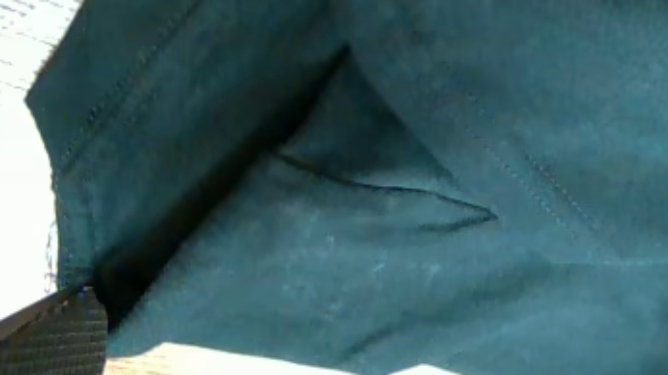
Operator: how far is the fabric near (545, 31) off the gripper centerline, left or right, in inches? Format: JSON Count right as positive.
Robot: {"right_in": 1.3}
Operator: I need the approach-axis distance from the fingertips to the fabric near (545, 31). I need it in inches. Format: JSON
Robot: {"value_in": 2.8}
